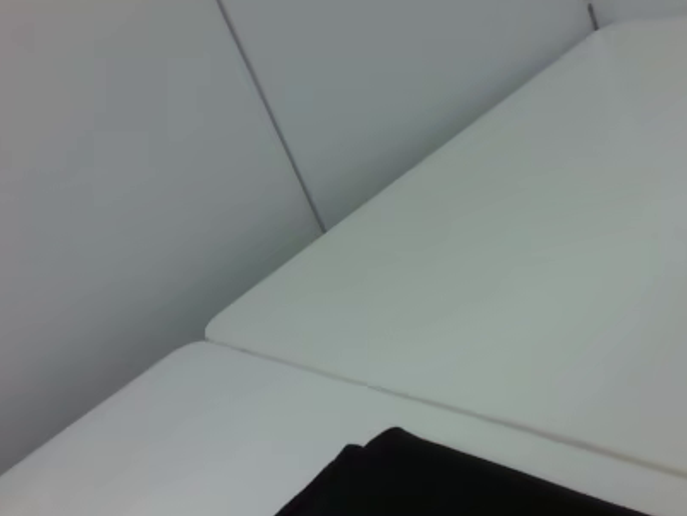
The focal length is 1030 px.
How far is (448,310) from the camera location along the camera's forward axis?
71.1cm

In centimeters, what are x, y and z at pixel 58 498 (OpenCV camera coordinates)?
(-19.3, 16.3, 70.4)

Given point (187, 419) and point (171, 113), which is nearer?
point (187, 419)

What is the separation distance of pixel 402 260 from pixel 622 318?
0.774 feet

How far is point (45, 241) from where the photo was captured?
0.843 m

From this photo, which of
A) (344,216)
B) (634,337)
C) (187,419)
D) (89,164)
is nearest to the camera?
(634,337)

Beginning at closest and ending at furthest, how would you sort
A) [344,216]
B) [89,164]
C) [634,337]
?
[634,337]
[89,164]
[344,216]

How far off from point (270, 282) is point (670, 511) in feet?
1.570

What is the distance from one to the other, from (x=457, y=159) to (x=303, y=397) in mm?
358

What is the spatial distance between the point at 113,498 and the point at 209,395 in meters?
0.107

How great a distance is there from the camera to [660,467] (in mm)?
491

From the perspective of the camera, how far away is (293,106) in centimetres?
94.1

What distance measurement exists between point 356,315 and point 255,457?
15.7 centimetres

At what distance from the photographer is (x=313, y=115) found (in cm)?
95.4

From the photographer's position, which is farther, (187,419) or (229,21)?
(229,21)

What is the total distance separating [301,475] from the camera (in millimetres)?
606

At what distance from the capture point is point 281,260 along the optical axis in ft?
3.151

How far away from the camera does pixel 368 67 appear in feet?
3.205

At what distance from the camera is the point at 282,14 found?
918mm

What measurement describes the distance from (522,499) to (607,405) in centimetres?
7.9

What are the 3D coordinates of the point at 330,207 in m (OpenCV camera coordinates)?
(-0.012, -0.048, 0.982)

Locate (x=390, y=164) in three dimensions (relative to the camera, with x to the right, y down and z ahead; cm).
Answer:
(4.6, -9.1, 101.2)

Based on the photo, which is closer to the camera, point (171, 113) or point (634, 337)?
point (634, 337)
